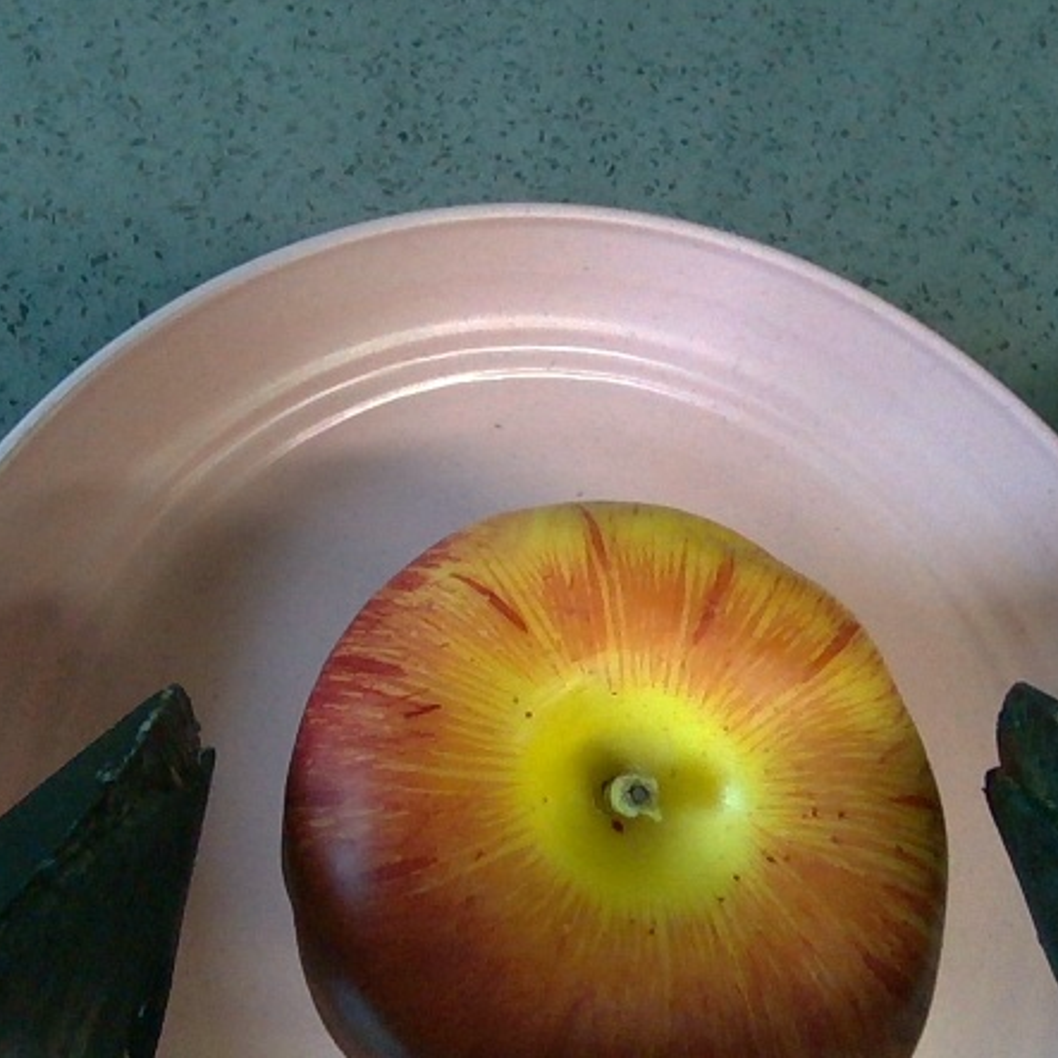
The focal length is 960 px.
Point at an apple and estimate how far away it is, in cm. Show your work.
Position in the image: (610, 794)
Opposite edges: (287, 780), (932, 780)
Apparent size = 932 - 287 = 645 px
Physical size ≈ 6.1 cm
Depth = focal length · physical size / apparent size = 960 · 6.1 / 645 = 9.1 cm
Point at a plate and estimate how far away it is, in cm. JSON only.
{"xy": [192, 514], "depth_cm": 14.6}
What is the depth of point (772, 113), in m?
0.218
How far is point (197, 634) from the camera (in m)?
0.143
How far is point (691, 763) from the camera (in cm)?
8.6
